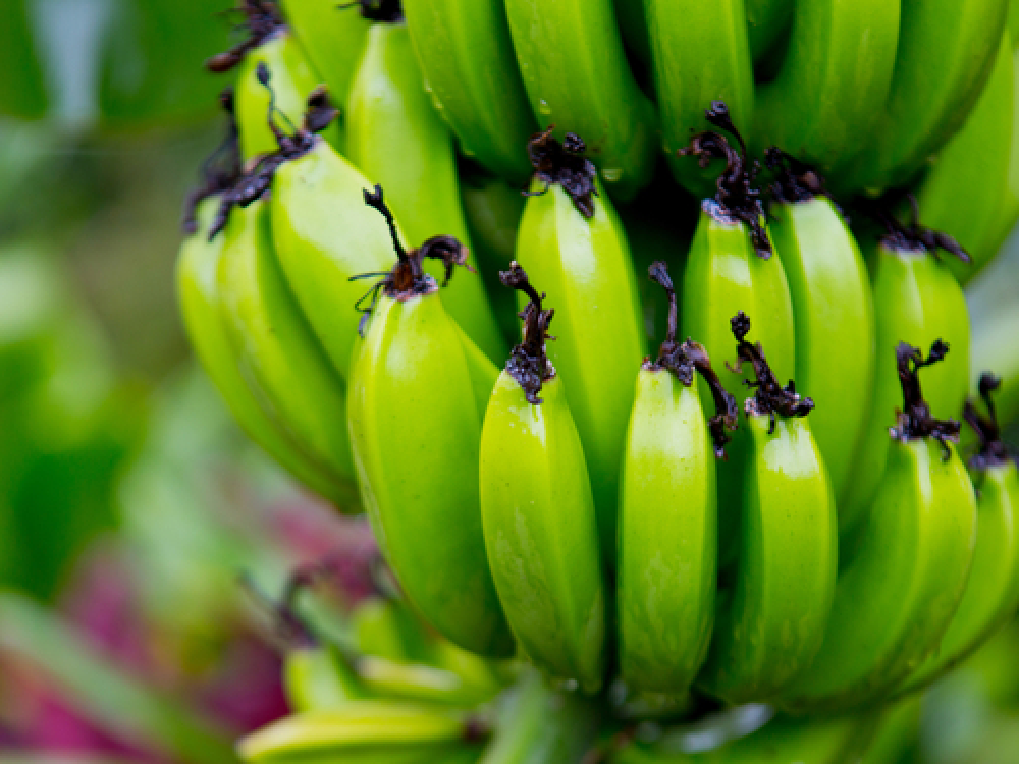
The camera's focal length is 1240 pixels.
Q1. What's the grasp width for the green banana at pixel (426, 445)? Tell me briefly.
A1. Approximately 3.6 centimetres.

